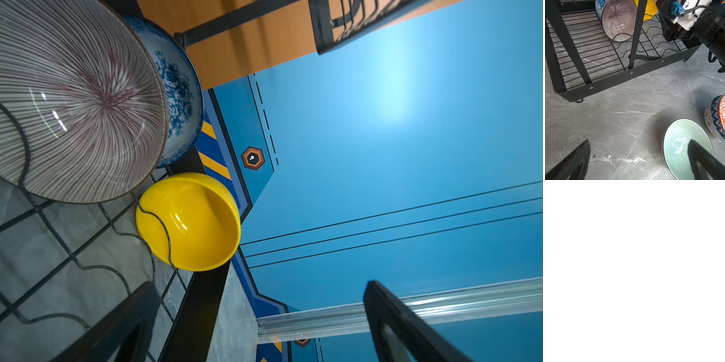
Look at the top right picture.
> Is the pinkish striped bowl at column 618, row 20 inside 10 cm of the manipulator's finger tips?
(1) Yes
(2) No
(2) No
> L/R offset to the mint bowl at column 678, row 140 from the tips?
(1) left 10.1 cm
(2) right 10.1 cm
(2) right 10.1 cm
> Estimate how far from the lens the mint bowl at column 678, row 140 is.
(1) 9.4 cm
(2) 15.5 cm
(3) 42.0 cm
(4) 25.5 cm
(4) 25.5 cm
